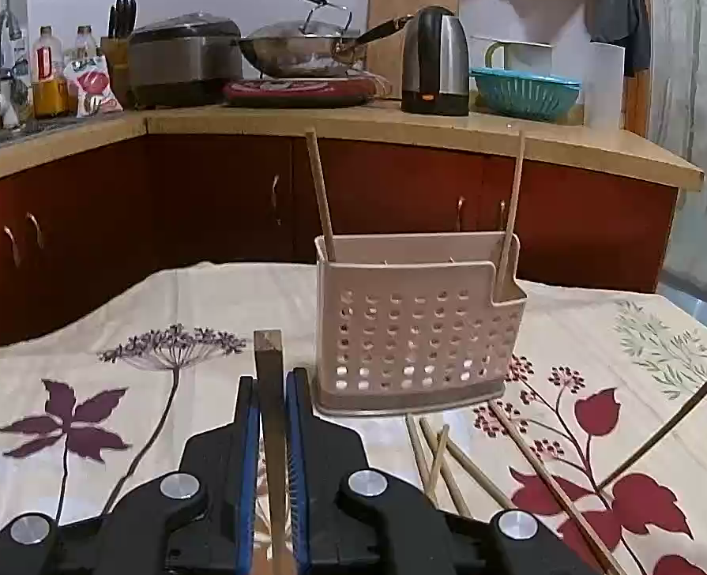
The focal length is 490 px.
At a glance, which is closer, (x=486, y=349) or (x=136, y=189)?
(x=486, y=349)

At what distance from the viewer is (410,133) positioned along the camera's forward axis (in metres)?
0.817

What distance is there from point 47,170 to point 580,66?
1329mm

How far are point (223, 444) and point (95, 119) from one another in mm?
1071

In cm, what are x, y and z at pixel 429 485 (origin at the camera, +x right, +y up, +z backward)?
(6.2, -15.0, -34.8)

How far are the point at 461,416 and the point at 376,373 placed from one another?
96 mm

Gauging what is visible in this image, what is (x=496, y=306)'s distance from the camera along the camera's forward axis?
15.78 inches

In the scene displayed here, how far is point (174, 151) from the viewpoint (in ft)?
3.190

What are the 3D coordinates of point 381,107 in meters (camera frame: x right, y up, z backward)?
(0.073, 0.409, -1.055)

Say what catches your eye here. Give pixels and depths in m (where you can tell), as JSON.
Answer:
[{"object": "pink perforated utensil holder", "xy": [417, 328], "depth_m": 0.394}, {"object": "counter", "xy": [425, 126], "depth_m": 0.806}, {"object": "kettle", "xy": [437, 71], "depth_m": 0.902}, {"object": "chopstick", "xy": [268, 363]}]

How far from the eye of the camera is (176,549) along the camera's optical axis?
0.064 meters

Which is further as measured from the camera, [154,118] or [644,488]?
[154,118]

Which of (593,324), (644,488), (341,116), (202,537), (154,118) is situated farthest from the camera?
(154,118)

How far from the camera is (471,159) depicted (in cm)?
80.7

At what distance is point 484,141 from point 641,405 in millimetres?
511

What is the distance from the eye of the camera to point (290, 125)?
0.877 m

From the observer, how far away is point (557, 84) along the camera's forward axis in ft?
3.093

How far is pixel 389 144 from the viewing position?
839 millimetres
